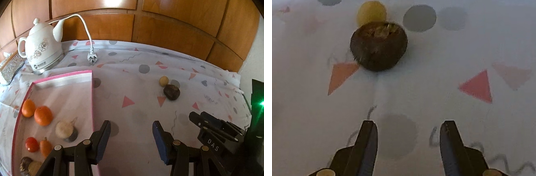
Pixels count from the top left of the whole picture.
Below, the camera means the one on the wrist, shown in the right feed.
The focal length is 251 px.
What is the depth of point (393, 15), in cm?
23.0
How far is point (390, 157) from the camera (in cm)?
14.5
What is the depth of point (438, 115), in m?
0.161
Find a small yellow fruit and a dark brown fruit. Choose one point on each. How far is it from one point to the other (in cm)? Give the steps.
Small yellow fruit: at (372, 12), depth: about 21.2 cm
Dark brown fruit: at (378, 47), depth: about 18.1 cm
Difference in the image plane: about 3.4 cm
Depth difference = 21.2 - 18.1 = 3.1 cm
Total distance = sqrt(difference in the image plane^2 + depth difference^2) = sqrt(3.4^2 + 3.1^2) = 4.6 cm
